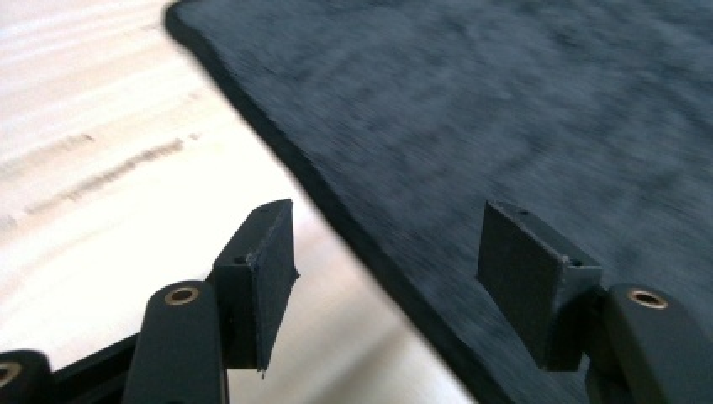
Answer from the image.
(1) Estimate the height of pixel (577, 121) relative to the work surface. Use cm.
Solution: 0.0 cm
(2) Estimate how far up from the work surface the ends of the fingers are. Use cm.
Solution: 3.7 cm
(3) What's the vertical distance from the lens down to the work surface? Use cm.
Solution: 13.8 cm
